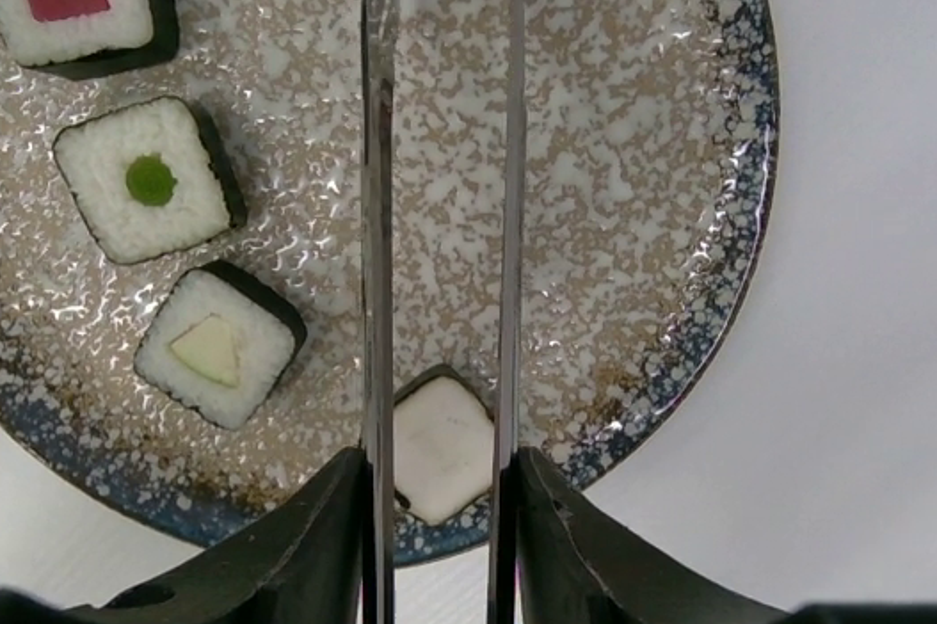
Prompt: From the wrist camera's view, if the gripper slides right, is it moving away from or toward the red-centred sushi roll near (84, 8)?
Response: Away from

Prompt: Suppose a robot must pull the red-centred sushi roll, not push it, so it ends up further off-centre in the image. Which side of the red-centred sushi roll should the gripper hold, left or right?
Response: Left

